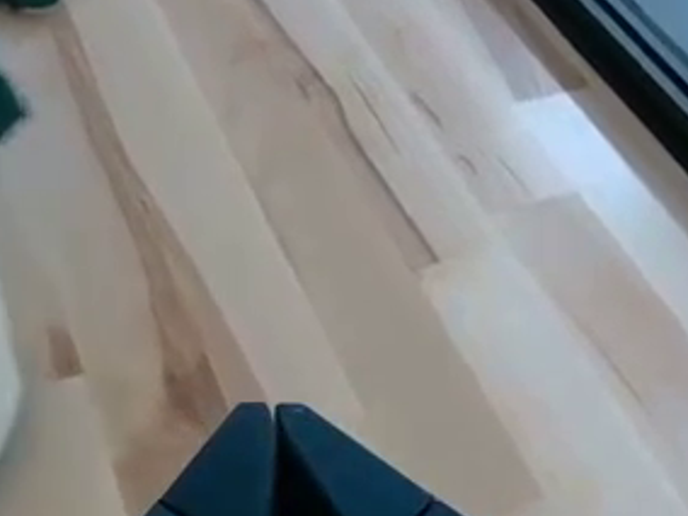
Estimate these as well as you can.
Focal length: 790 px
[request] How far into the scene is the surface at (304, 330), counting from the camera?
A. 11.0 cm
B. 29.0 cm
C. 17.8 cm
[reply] B.
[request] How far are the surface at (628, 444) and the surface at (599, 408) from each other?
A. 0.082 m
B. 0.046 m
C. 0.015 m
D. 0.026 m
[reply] C.
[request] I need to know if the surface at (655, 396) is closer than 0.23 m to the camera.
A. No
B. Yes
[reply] A.
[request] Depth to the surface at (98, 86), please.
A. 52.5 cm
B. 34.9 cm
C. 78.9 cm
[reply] B.
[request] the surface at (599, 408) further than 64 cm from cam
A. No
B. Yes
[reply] A.
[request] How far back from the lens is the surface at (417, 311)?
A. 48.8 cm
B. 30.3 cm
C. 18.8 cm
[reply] B.
